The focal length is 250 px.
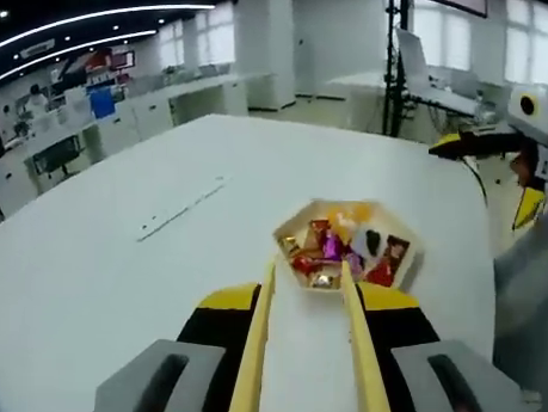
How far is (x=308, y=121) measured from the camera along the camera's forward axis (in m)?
3.54

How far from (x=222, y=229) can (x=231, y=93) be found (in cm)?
288.4

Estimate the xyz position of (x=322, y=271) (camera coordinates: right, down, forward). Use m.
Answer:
(0.066, 0.092, 0.340)

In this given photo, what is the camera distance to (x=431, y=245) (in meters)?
0.36

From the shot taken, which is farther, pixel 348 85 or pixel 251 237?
pixel 348 85

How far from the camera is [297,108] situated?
4.31m

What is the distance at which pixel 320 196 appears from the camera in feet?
1.68

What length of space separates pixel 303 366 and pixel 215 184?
45.3 centimetres

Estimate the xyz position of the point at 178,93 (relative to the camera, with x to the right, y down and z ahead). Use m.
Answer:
(-1.071, -1.174, 2.410)

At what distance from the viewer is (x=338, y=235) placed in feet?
1.18

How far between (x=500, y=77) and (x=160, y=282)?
5000 mm

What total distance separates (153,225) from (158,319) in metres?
0.23

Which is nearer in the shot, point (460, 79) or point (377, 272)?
point (377, 272)

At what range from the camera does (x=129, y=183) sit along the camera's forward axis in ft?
2.11

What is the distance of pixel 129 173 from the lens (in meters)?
0.70

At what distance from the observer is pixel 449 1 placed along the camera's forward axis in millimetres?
509

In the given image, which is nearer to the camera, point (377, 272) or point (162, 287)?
point (377, 272)
